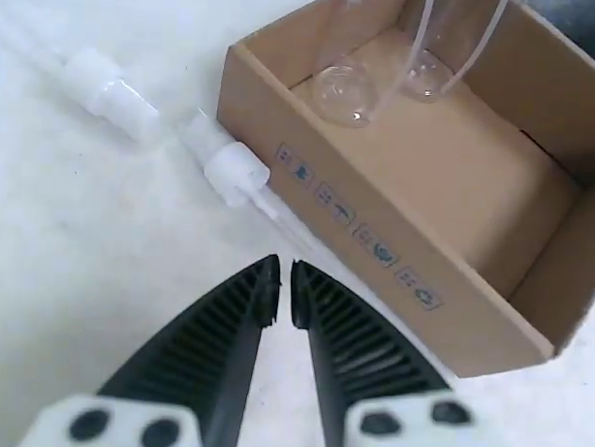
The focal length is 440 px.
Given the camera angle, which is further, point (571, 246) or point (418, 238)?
point (571, 246)

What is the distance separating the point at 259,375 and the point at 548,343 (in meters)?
0.10

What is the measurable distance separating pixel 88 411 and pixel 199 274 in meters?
0.10

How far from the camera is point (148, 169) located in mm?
195

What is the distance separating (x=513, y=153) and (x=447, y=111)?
0.154 feet

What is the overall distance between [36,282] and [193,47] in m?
0.14

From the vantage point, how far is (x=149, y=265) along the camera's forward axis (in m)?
0.18

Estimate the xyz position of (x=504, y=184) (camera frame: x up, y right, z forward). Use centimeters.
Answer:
(2.2, 11.8, 24.7)

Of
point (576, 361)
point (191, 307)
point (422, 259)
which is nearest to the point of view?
point (191, 307)

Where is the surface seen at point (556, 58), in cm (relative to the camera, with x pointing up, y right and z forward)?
(8.5, 13.4, 22.3)

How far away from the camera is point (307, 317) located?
0.12 m

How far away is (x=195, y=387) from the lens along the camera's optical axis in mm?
87

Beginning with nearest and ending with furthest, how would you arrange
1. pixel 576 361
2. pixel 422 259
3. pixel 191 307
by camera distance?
pixel 191 307 < pixel 422 259 < pixel 576 361

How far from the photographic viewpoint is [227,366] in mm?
95

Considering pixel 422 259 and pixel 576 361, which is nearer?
pixel 422 259

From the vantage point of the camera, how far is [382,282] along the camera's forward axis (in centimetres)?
18.2

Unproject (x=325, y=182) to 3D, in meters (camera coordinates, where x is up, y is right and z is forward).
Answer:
(0.016, 0.011, 0.170)

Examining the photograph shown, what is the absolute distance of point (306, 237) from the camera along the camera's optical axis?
19.9 centimetres

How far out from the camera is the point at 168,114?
0.21 metres

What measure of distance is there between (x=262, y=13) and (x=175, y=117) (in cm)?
9.9

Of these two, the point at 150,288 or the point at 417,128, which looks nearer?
the point at 150,288

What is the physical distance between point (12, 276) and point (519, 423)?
0.21m

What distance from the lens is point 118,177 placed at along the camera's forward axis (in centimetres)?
19.0
